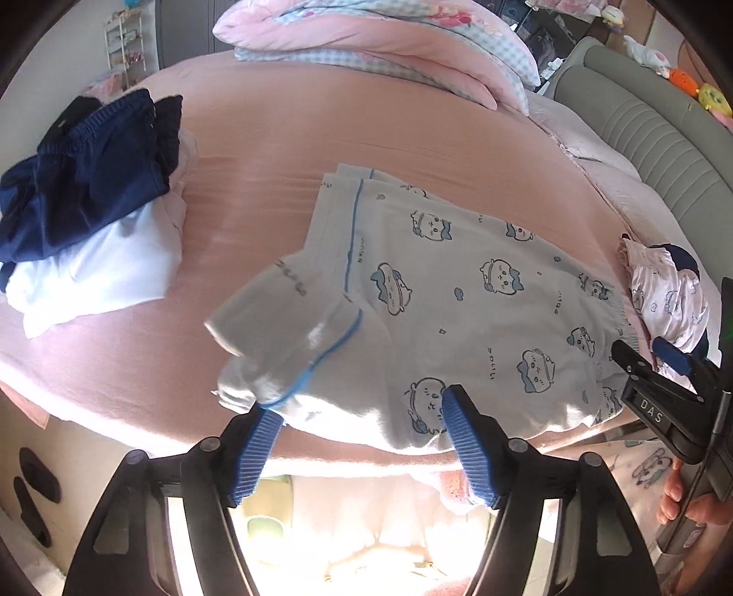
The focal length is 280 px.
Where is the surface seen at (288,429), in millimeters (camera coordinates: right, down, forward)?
(-41, 64, 142)

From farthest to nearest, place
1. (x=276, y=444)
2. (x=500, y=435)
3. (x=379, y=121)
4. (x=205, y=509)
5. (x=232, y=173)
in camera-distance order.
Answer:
(x=379, y=121), (x=232, y=173), (x=276, y=444), (x=500, y=435), (x=205, y=509)

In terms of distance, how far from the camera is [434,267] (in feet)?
0.692

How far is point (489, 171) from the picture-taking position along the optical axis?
0.324 m

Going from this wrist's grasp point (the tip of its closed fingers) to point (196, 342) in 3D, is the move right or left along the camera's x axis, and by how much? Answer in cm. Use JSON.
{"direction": "left", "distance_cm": 10.6}

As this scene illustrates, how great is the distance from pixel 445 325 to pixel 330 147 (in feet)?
0.807

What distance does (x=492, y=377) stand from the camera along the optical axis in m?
0.172

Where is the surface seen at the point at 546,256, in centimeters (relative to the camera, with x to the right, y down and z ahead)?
(19.2, -5.9, 24.5)

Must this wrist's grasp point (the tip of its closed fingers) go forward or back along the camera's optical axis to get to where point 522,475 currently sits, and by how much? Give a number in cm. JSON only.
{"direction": "back", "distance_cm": 7.3}

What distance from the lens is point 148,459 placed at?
0.200 ft

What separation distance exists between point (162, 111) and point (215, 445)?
20.7 centimetres

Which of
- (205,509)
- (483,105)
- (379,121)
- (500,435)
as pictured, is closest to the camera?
(205,509)

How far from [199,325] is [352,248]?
0.400 ft

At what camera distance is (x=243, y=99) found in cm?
36.5

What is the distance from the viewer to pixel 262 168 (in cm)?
25.2

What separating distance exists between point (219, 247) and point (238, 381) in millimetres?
140

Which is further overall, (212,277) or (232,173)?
(232,173)

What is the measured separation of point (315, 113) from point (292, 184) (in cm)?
20.5

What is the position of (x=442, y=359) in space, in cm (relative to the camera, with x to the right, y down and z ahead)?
(5.0, 3.0, 17.2)

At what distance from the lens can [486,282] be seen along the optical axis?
21.3 cm

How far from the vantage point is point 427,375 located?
0.164m

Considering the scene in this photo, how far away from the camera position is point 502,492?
0.185ft

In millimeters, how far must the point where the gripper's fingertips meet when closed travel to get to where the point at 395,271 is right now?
98

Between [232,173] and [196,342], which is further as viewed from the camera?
[232,173]

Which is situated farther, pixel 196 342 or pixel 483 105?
pixel 483 105

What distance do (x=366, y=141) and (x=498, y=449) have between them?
353mm

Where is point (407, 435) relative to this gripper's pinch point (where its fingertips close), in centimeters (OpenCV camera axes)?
(2.3, 2.9, 0.4)
